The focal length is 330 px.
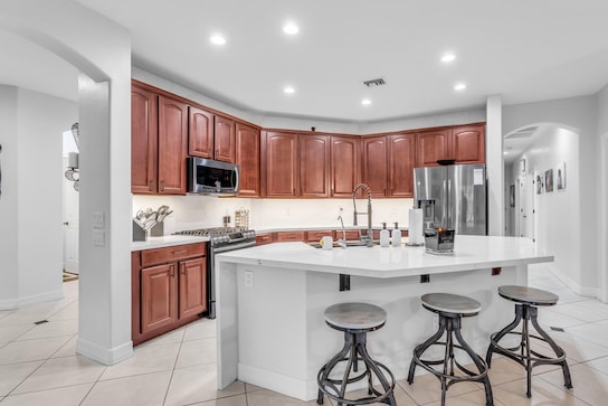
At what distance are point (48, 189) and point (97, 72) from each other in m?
2.68

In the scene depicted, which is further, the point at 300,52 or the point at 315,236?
the point at 315,236

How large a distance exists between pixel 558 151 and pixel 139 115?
6043mm

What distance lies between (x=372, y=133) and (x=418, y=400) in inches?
166

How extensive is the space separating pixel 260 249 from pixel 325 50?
193 centimetres

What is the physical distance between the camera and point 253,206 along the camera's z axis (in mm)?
5433

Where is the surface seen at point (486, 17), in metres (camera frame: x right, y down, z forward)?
(1.40, -1.42, 2.43)

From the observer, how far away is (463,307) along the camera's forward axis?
194 cm

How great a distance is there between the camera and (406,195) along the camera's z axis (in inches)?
203

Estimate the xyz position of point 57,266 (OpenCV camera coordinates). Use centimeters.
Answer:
(-323, 84, 459)

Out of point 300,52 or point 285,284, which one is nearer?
point 285,284

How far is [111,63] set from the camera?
265cm

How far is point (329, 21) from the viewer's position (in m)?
2.56

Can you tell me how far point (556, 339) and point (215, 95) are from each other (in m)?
4.52

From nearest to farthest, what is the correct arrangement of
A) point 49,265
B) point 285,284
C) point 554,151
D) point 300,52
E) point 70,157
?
1. point 285,284
2. point 300,52
3. point 70,157
4. point 49,265
5. point 554,151

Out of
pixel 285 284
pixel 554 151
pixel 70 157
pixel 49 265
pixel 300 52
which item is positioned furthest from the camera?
pixel 554 151

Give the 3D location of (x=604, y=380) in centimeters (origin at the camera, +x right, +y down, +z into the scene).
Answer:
(207, 123, 215)

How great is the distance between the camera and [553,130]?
544cm

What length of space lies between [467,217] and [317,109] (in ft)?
8.53

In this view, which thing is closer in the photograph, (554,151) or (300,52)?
(300,52)

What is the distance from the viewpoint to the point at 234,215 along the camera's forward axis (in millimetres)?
5041

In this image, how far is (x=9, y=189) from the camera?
165 inches

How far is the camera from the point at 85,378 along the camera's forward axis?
96.6 inches
